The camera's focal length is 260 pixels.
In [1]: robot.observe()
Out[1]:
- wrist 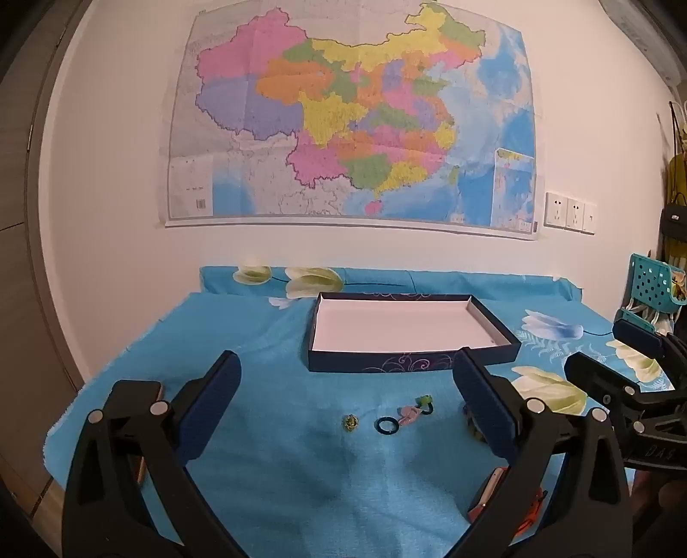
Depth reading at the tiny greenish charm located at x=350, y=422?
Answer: ~23.0 cm
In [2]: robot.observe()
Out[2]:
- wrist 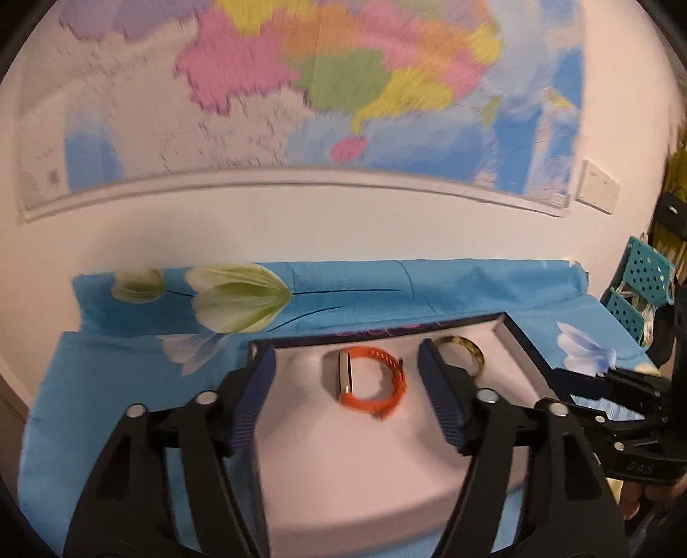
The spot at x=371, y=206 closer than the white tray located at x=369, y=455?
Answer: nope
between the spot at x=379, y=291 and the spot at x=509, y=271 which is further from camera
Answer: the spot at x=509, y=271
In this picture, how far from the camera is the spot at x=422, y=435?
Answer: ~18.6 cm
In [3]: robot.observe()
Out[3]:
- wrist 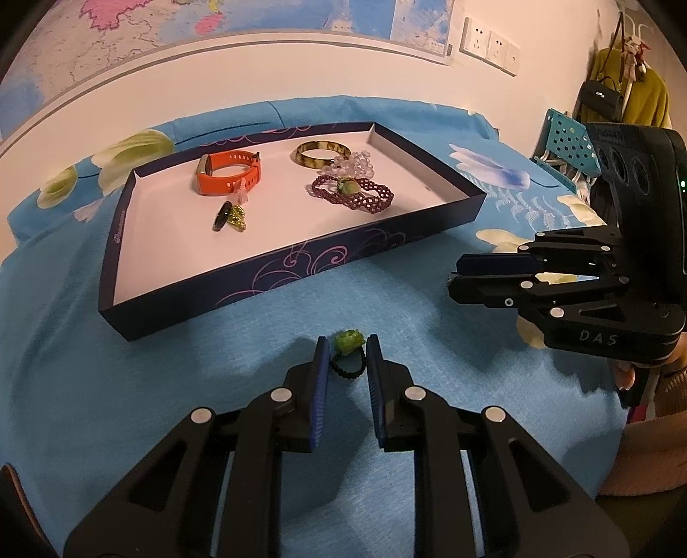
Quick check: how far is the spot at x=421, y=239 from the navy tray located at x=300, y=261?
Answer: ~10.1 cm
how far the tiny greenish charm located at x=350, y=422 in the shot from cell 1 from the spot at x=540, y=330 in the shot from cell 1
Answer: ~39.4 cm
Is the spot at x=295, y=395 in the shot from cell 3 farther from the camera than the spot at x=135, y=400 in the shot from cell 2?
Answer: nope
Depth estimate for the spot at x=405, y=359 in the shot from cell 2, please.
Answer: ~25.5 cm
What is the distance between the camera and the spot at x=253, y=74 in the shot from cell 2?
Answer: ~18.3 cm
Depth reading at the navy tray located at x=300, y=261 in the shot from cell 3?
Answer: ~14.7 cm
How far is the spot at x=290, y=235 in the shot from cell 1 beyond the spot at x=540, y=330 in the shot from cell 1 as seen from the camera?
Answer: ~16.2 cm
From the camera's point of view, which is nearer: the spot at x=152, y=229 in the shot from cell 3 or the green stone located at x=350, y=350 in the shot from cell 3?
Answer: the green stone located at x=350, y=350 in the shot from cell 3
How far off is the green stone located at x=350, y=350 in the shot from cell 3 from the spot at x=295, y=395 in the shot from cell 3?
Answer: ~5.3 cm
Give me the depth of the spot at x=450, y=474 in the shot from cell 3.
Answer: ~4.6 cm
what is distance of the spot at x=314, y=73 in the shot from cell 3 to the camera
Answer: ~29.9 cm
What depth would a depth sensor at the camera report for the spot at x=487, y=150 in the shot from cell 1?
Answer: ~48.4 cm
